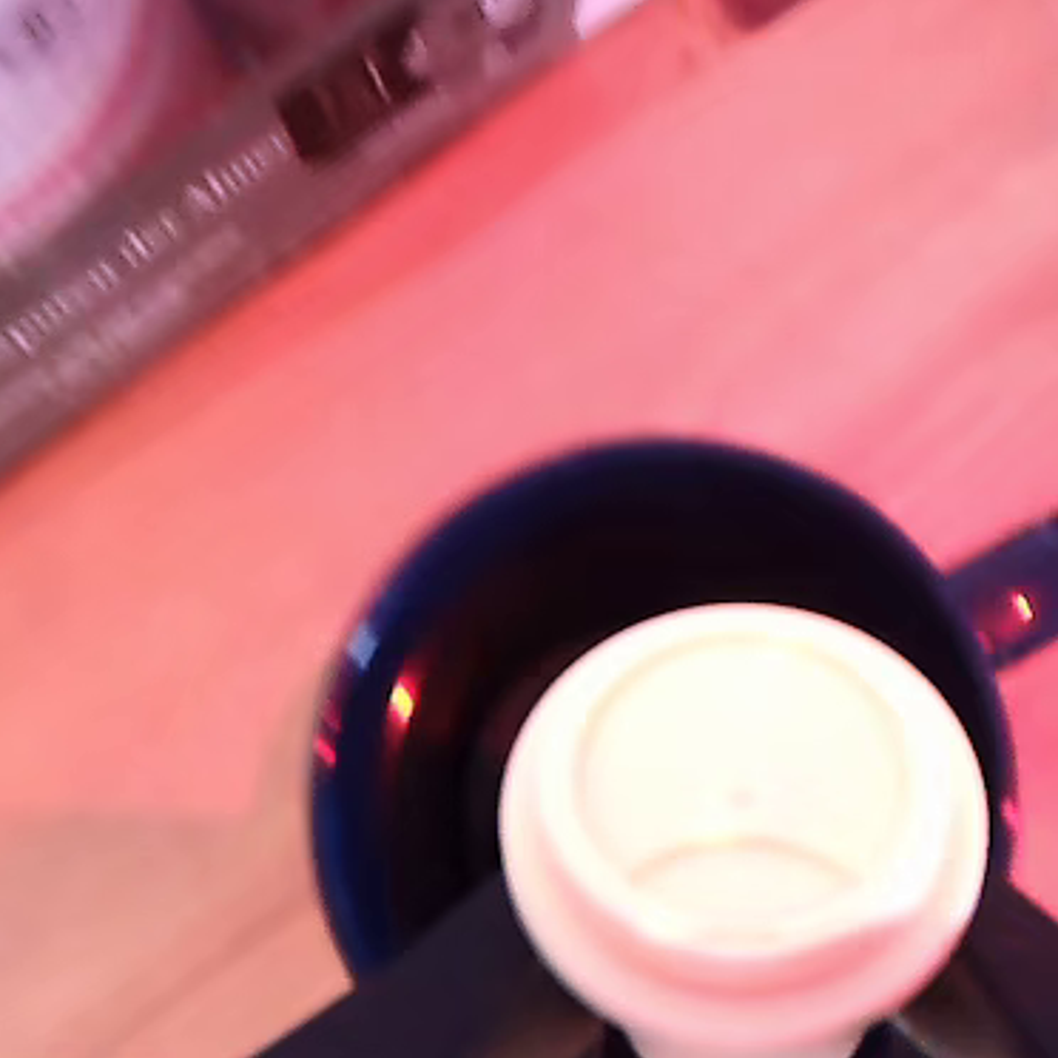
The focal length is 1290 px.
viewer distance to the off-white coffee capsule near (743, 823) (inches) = 3.7
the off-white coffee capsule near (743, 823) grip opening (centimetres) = 3.4
